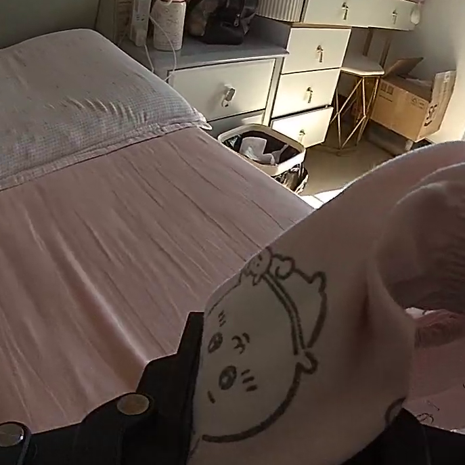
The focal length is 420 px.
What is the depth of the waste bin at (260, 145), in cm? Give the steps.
True span: about 24.9 cm
Opposite edges: (236, 127), (306, 174)
Span in the image = sqrt((306 - 236)^2 + (174 - 127)^2) = 84 px
Depth = focal length * true span / span in the image = 420 * 24.9 / 84 = 124.5 cm
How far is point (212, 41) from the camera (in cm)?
109.1
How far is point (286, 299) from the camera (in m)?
0.082
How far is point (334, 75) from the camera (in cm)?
146.1
